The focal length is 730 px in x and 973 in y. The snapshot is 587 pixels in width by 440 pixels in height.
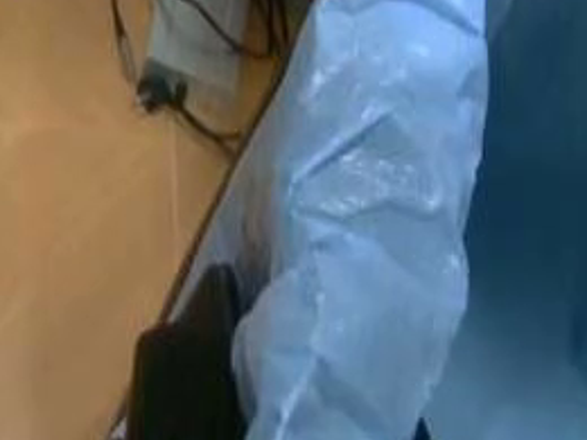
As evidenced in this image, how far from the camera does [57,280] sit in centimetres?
90.2

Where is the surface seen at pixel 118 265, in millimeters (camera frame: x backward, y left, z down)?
(-942, 228, 44)

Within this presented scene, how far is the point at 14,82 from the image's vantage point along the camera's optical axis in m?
0.979

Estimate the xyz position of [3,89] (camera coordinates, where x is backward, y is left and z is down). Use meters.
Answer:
(-0.968, 0.391, -0.134)

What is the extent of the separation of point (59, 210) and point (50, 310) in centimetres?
10.8

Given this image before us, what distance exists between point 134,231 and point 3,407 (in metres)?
0.249

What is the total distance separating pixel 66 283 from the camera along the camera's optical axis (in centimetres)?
90.5

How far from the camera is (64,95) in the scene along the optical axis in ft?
3.286

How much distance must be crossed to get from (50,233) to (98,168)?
4.03 inches

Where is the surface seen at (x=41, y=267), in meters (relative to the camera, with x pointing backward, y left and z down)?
(-0.899, 0.317, 0.044)

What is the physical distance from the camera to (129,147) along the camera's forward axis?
1.014 meters

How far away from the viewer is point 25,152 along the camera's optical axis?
94.8cm

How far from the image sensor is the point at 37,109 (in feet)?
3.209

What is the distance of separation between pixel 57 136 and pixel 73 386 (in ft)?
0.882

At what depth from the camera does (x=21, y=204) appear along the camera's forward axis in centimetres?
92.0

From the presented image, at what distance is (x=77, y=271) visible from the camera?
3.007 feet
